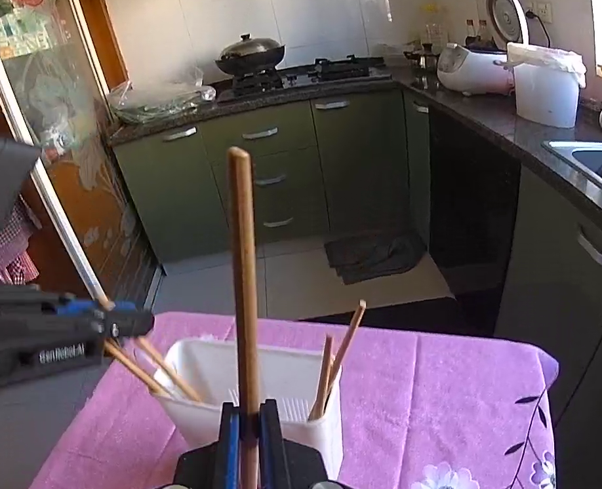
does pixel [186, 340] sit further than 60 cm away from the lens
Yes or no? no
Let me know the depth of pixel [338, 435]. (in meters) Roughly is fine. 0.31 m
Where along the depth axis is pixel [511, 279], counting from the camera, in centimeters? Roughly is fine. 100 cm
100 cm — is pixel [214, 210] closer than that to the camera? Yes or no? no
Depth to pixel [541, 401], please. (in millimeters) 383 mm
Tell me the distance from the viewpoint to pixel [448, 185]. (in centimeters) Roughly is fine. 137 cm
